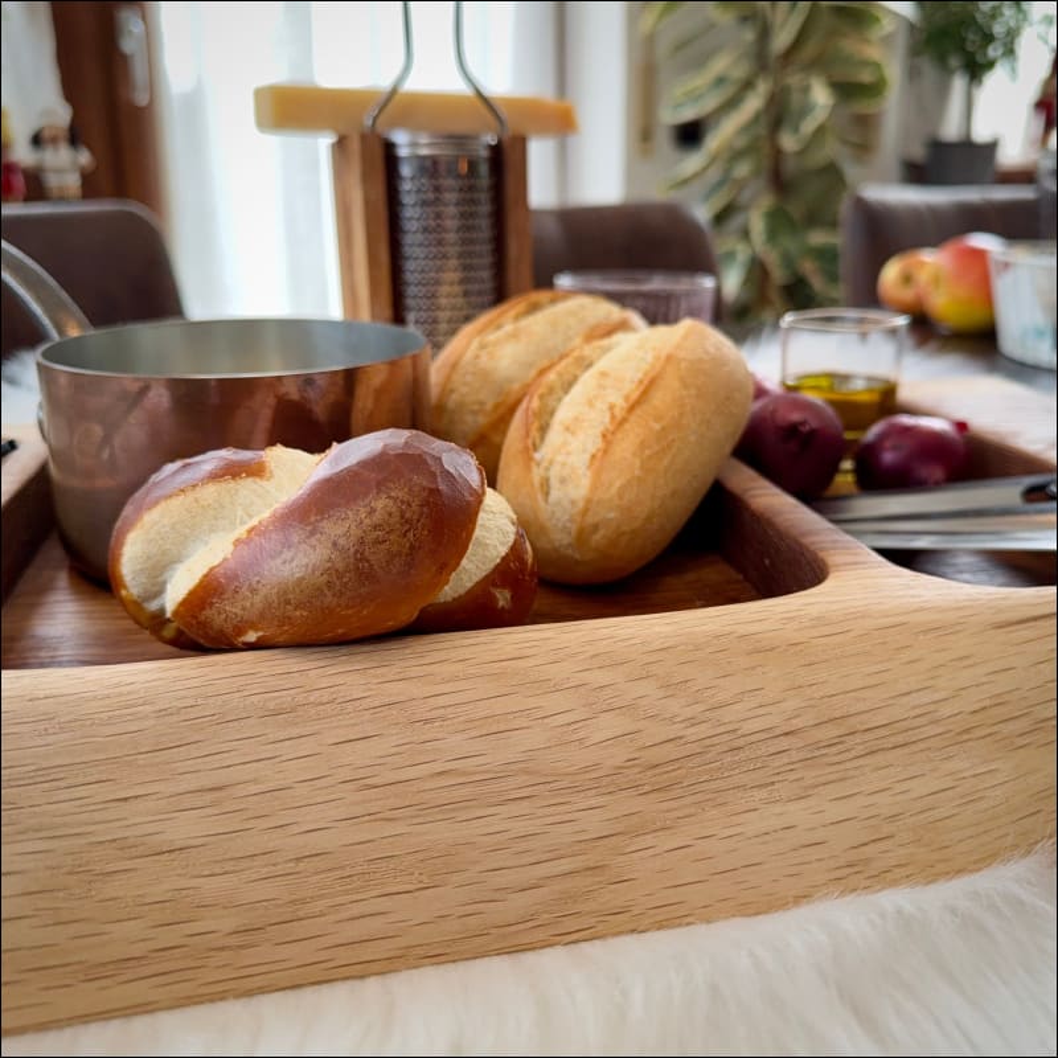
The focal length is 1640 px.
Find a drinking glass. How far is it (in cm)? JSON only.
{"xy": [648, 291], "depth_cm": 85.2}
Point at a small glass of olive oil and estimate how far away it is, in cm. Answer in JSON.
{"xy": [845, 363], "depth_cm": 81.6}
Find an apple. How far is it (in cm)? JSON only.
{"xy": [960, 284], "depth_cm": 118.1}
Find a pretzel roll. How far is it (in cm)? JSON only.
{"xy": [320, 545], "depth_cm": 50.9}
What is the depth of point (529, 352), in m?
0.683
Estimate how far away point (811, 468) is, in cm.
68.8
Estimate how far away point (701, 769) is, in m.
0.524
